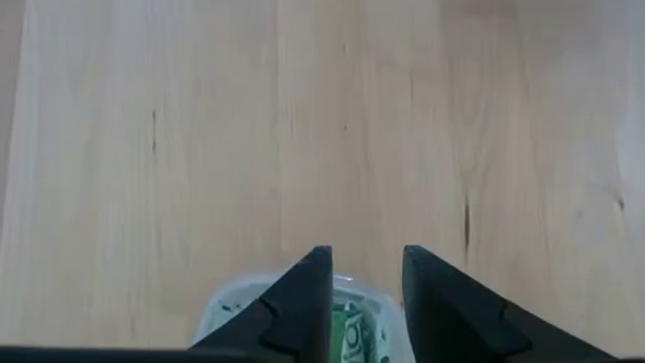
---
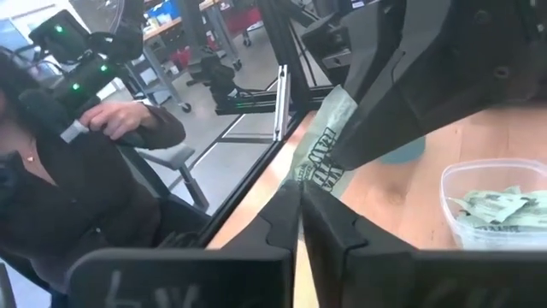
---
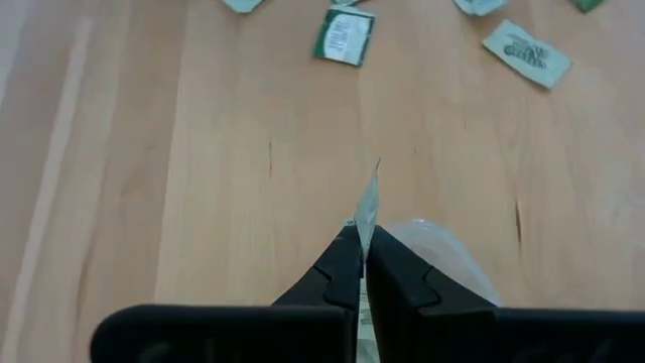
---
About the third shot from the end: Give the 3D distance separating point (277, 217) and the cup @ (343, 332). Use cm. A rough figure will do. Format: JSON {"estimate_cm": 8}
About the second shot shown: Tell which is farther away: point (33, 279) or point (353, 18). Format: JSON {"estimate": "point (33, 279)"}
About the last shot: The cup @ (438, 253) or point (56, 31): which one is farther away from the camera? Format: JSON {"estimate": "point (56, 31)"}
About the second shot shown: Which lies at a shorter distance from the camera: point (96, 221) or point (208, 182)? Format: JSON {"estimate": "point (96, 221)"}
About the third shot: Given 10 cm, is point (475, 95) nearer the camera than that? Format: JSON {"estimate": false}
